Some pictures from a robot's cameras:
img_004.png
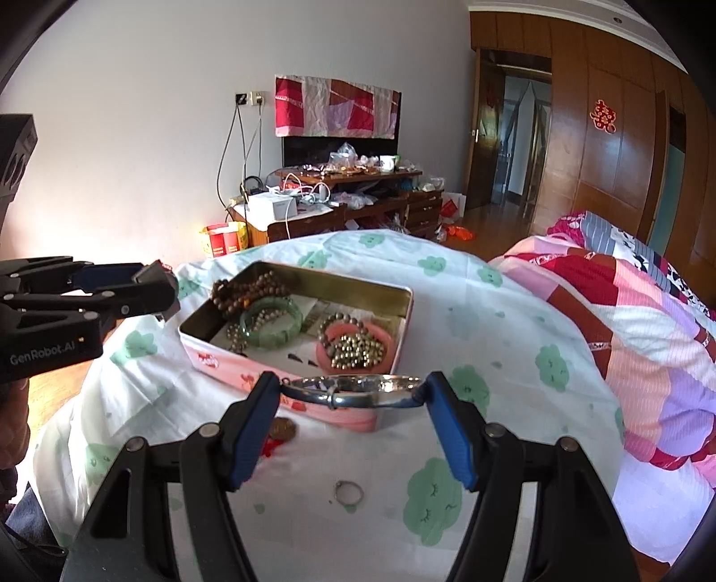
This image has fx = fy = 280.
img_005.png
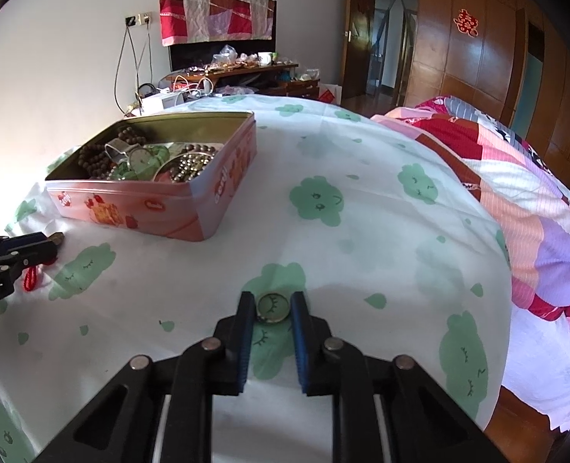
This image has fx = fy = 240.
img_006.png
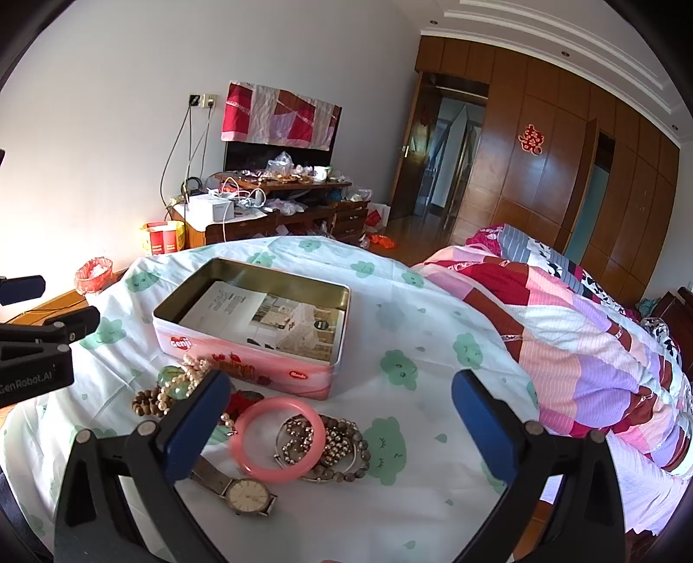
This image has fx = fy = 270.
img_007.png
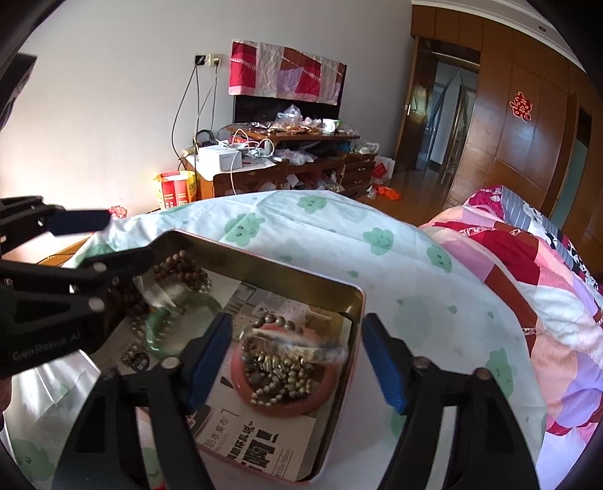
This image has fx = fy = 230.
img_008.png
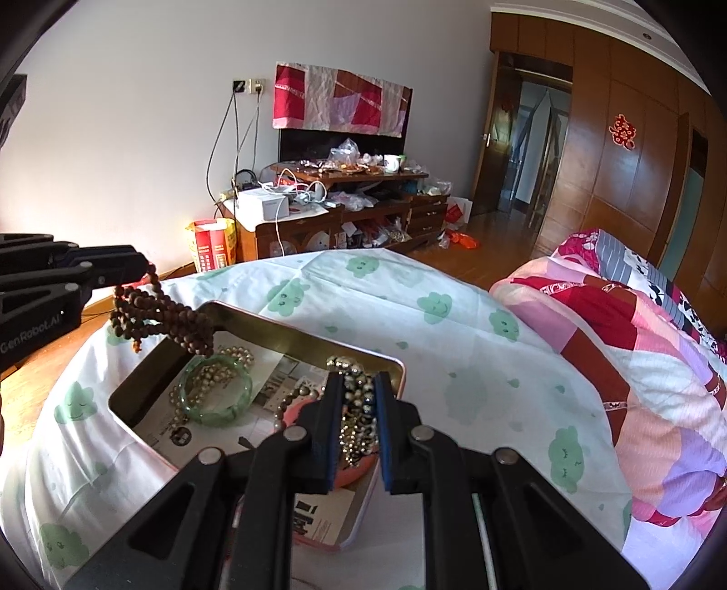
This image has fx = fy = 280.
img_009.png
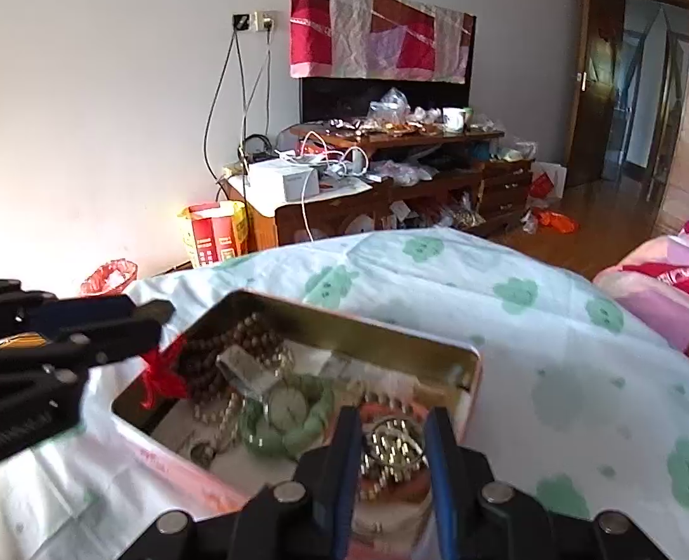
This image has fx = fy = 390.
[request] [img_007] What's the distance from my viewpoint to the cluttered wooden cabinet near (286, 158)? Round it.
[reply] approx. 124 cm
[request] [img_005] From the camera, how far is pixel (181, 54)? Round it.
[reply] approx. 104 cm
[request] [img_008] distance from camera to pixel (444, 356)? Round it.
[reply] approx. 28 cm
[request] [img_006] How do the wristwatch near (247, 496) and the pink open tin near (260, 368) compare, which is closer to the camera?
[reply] the wristwatch
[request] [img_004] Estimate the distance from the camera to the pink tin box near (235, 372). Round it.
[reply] approx. 21 cm
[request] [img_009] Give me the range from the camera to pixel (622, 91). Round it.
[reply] approx. 285 cm
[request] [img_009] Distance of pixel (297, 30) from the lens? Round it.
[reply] approx. 118 cm
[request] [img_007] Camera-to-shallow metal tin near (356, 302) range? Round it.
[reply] approx. 18 cm
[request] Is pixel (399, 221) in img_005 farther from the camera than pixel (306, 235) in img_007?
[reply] no
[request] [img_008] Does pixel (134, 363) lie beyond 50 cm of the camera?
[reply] no
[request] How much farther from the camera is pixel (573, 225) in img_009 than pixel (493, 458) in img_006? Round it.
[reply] 199 cm
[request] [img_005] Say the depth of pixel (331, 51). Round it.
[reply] approx. 219 cm
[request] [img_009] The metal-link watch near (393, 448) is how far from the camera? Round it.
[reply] approx. 21 cm
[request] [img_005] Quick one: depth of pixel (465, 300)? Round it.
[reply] approx. 12 cm
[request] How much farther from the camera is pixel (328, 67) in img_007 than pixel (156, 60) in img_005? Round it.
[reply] 22 cm
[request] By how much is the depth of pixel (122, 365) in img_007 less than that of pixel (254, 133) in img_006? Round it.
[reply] 114 cm
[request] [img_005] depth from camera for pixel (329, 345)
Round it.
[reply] approx. 8 cm
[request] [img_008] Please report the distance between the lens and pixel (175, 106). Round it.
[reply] approx. 83 cm
